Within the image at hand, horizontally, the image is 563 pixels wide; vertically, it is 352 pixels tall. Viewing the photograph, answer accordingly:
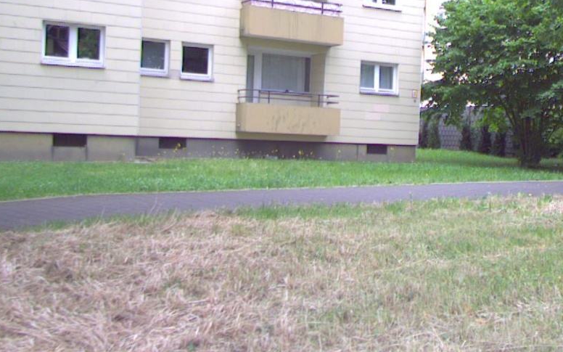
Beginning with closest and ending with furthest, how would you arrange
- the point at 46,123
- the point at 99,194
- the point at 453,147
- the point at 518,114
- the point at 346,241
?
the point at 346,241, the point at 99,194, the point at 46,123, the point at 518,114, the point at 453,147

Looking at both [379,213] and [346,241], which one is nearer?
[346,241]

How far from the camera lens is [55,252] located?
559 cm

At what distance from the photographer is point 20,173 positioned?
1392 centimetres

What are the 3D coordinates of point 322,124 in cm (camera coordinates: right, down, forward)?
(121, -146, 2109)

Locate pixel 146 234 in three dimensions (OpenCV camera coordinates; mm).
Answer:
(-1183, 495, 6401)

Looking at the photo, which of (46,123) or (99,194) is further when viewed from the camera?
(46,123)

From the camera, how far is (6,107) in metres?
16.8

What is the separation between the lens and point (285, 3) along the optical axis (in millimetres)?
20461

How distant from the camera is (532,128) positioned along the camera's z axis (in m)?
23.0

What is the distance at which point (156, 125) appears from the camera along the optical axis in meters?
19.8

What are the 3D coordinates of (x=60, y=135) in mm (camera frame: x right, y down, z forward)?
(-5294, -952, 17528)

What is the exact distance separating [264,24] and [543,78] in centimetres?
884

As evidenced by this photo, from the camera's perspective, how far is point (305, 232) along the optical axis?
267 inches

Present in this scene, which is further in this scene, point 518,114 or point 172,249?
point 518,114

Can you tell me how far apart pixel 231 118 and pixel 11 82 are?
6188mm

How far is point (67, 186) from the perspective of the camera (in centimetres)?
1149

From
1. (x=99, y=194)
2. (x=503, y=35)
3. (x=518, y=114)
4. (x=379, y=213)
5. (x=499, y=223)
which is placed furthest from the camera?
(x=518, y=114)

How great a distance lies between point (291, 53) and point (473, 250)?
16548 millimetres

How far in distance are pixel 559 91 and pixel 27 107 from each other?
13888 mm

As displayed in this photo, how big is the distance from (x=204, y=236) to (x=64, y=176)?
24.6ft

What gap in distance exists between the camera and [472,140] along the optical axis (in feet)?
95.3

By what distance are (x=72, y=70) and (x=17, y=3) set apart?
73.4 inches
